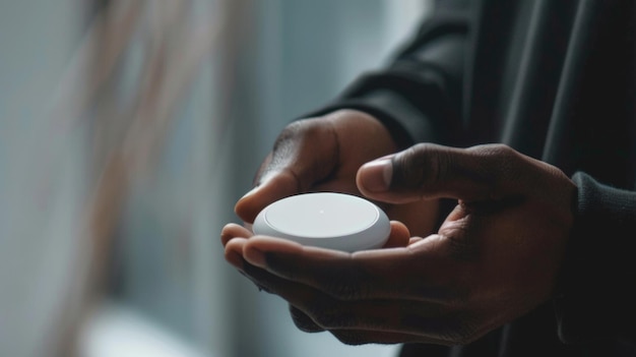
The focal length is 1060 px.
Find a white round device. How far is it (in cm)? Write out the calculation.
Position in the image: (325, 222)
Edge pixels: (256, 217), (389, 226)
Apparent size = sqrt((389 - 256)^2 + (226 - 217)^2) = 133 px
Actual size ≈ 6.8 cm
Depth = focal length * actual size / apparent size = 1060 * 6.8 / 133 = 54.2 cm
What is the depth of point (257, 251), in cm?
48.9
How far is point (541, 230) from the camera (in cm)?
50.7
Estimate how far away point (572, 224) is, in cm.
51.0
